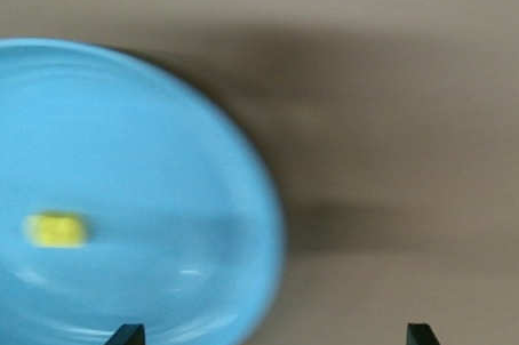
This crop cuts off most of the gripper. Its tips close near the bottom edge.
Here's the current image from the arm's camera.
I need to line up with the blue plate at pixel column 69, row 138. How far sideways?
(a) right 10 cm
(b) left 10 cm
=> b
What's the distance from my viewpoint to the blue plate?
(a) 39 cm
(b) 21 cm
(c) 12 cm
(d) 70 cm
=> b
